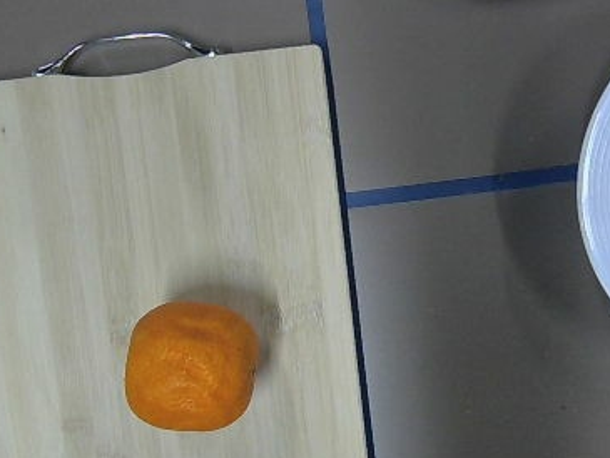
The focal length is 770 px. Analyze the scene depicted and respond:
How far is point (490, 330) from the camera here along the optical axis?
0.477 m

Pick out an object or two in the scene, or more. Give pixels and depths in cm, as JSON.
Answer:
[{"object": "orange", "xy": [193, 365], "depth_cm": 41.7}]

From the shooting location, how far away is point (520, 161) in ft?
1.538

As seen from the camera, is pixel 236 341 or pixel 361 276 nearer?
pixel 236 341

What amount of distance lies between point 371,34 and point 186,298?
0.649ft

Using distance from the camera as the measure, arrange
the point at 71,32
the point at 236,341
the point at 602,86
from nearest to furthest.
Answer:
1. the point at 236,341
2. the point at 602,86
3. the point at 71,32

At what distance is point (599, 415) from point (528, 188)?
150 millimetres

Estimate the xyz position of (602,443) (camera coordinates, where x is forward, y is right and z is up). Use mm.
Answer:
(475, 188, -136)

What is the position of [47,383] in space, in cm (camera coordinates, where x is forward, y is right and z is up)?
(49.8, -16.2, -9.8)

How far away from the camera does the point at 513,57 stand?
0.464 m

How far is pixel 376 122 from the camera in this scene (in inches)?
18.71

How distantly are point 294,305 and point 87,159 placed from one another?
155mm

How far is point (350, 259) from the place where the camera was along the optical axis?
1.584 feet

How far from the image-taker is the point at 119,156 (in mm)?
484

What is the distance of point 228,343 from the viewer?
42.7 centimetres

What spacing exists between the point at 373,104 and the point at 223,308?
0.502ft

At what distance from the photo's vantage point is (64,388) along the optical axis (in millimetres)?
497
